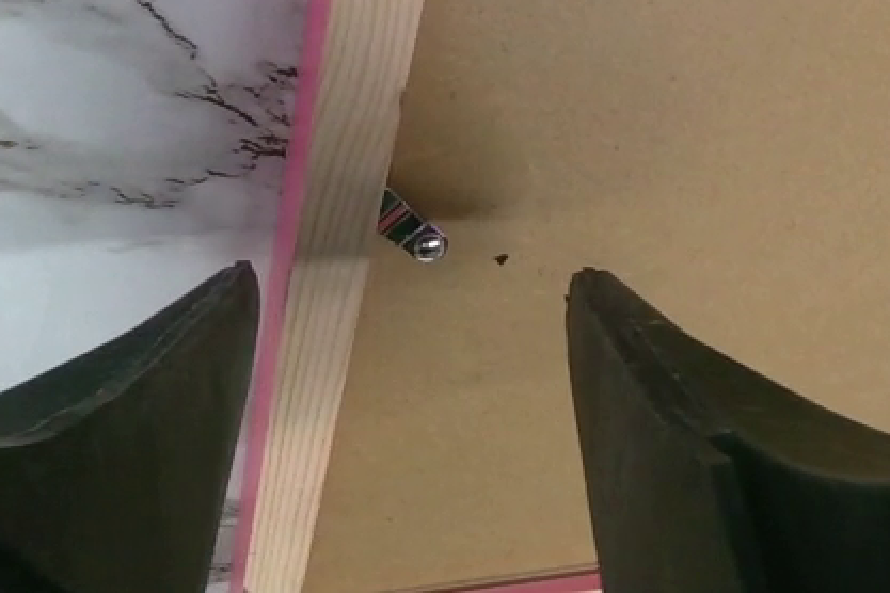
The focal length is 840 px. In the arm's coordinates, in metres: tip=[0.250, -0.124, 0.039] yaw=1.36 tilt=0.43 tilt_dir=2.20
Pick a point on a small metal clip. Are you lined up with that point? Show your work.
Small metal clip: at (402, 227)
Spot straight below the gripper: (385, 214)
Gap right in the picture ≈ 0.003 m
Gap up in the picture ≈ -0.004 m
Picture right, in the arm's axes = (cos(yaw), sin(yaw)) = (cos(1.36), sin(1.36)) = (0.209, 0.978)
Picture up, in the arm's axes = (-sin(yaw), cos(yaw)) = (-0.978, 0.209)
Move = gap right × picture right + gap up × picture up = 0.003 × (0.209, 0.978) + (-0.004) × (-0.978, 0.209) = (0.005, 0.002) m
New position = tip + move = (0.250, -0.124) + (0.005, 0.002) = (0.255, -0.122) m
Length of the move = √(0.005² + 0.002²) = 0.005 m
Lined up (within 0.02 m)? 0.005 < 0.02, so yes
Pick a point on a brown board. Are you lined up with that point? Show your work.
Brown board: at (773, 52)
Spot straight below the gripper: (385, 214)
Gap right in the picture ≈ 0.085 m
Gap up in the picture ≈ 0.024 m
Picture right, in the arm's axes = (cos(yaw), sin(yaw)) = (cos(1.36), sin(1.36)) = (0.209, 0.978)
Picture up, in the arm's axes = (-sin(yaw), cos(yaw)) = (-0.978, 0.209)
Move = gap right × picture right + gap up × picture up = 0.085 × (0.209, 0.978) + 0.024 × (-0.978, 0.209) = (-0.006, 0.088) m
New position = tip + move = (0.250, -0.124) + (-0.006, 0.088) = (0.244, -0.036) m
Length of the move = √((-0.006)² + 0.088²) = 0.088 m
Lined up (within 0.02 m)? 0.088 ≥ 0.02, so no
